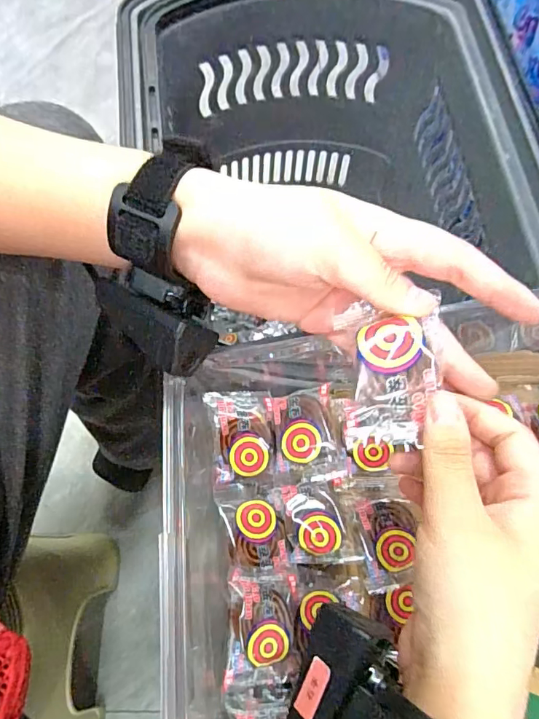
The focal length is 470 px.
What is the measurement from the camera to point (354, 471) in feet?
1.009

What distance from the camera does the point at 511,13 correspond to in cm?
61.7

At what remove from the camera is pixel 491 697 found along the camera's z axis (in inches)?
5.51

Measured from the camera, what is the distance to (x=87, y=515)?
669 mm

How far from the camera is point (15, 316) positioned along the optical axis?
0.313 meters

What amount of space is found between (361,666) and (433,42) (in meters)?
0.656

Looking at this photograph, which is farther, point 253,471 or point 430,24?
point 430,24

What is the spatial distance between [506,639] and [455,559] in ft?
0.093

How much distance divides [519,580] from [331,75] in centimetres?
66.2

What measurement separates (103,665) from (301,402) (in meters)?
0.537

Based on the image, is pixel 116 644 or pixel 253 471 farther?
pixel 116 644

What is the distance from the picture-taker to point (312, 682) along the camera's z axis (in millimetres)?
184

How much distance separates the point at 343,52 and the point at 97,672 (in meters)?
0.856

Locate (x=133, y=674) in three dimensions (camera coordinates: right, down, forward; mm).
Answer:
(-185, 430, 572)

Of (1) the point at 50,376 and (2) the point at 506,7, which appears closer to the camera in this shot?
(1) the point at 50,376

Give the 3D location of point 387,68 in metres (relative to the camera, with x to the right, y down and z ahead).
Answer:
(0.139, -0.342, 0.650)

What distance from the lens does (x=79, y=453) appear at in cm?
69.7

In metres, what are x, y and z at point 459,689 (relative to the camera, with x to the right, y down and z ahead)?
(0.061, 0.107, 0.141)

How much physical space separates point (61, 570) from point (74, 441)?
23.5cm

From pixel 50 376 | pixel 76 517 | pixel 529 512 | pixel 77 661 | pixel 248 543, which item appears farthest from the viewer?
pixel 76 517

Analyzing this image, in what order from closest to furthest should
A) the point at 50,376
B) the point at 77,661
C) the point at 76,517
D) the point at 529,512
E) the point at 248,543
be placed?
the point at 529,512
the point at 248,543
the point at 50,376
the point at 77,661
the point at 76,517

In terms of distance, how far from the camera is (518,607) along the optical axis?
0.151 m

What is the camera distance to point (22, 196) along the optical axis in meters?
0.232
